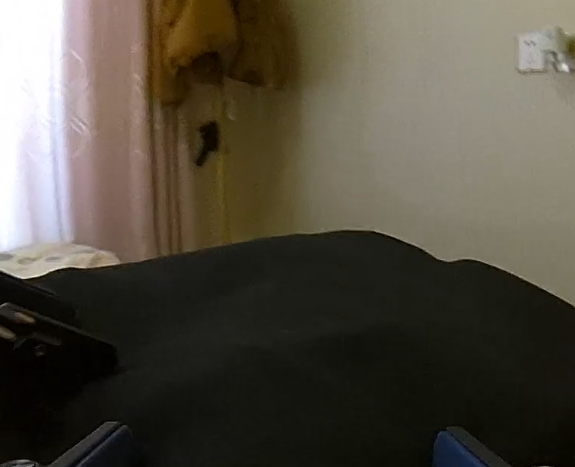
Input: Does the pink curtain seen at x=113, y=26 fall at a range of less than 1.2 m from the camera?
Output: no
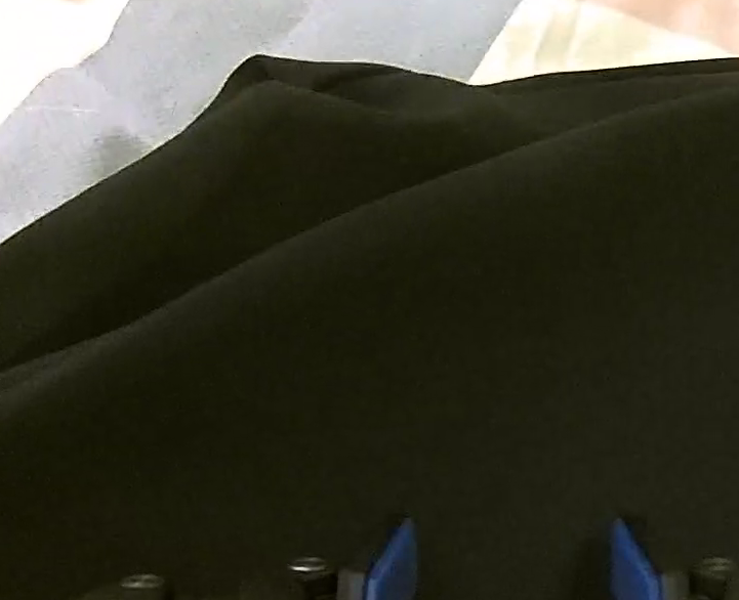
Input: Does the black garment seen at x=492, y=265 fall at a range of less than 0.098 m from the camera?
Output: no
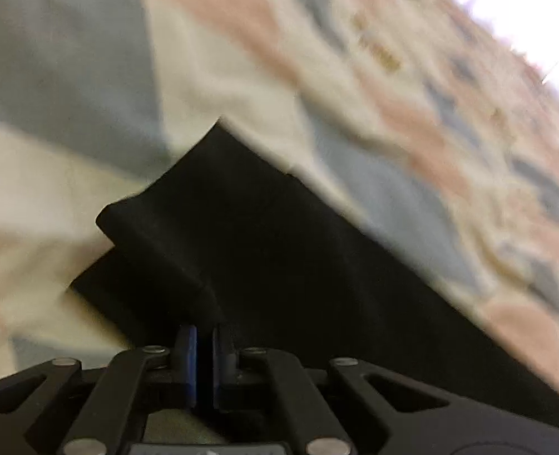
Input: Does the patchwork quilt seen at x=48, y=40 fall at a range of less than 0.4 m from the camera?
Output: yes
